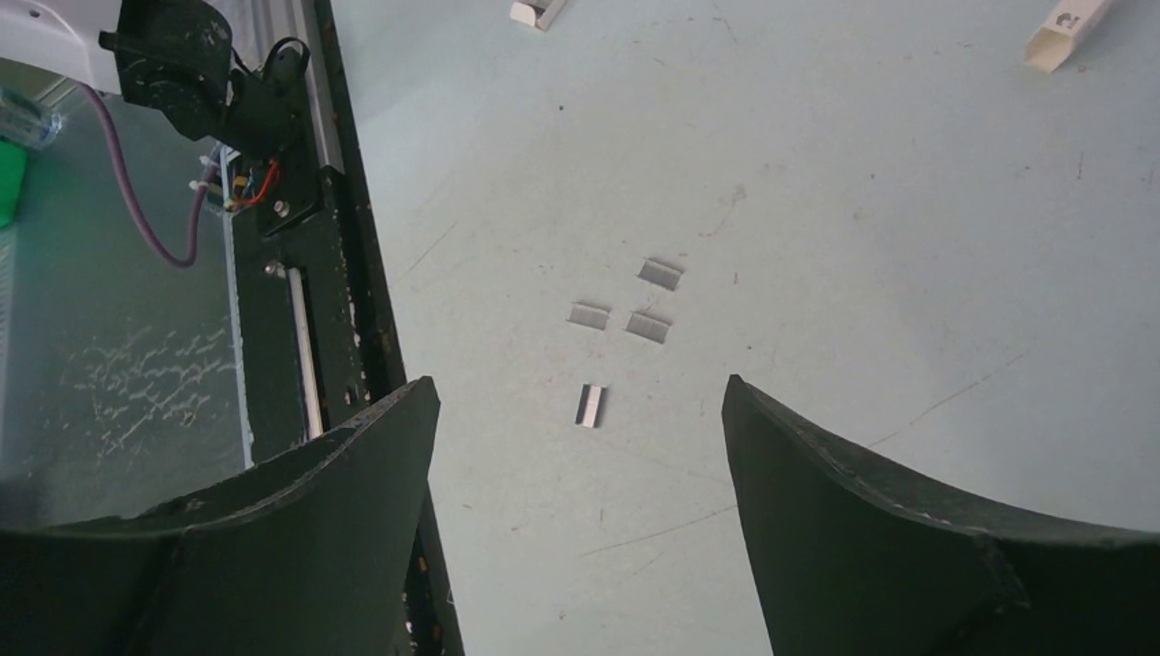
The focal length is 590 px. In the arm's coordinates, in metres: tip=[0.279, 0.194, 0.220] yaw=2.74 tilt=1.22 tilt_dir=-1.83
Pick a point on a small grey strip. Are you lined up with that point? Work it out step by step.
Small grey strip: at (646, 327)
Going straight down, the gripper lands at: (716, 459)
Error right in the image: about -0.038 m
Error up in the image: about 0.083 m
Image right, in the arm's axes = (cos(yaw), sin(yaw)) = (cos(2.74), sin(2.74)) = (-0.920, 0.391)
Image up, in the arm's axes = (-sin(yaw), cos(yaw)) = (-0.391, -0.920)
Move = error right * image right + error up * image up = -0.038 * (-0.920, 0.391) + 0.083 * (-0.391, -0.920) = (0.003, -0.091) m
Goal = tip + move = (0.279, 0.194) + (0.003, -0.091) = (0.282, 0.103) m
Distance to move = sqrt(0.003^2 + (-0.091)^2) = 0.091 m
Lined up (within 0.02 m)? 0.091 >= 0.02, so no
